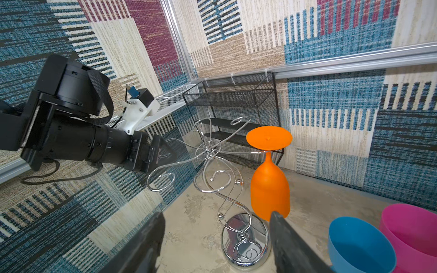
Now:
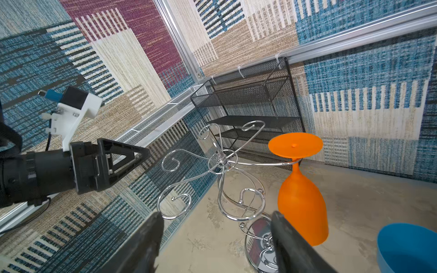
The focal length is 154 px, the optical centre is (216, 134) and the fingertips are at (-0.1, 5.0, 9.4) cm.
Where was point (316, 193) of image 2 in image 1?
[283, 180]
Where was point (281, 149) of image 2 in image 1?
[257, 140]
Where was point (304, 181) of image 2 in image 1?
[274, 168]
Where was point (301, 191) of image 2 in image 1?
[271, 177]
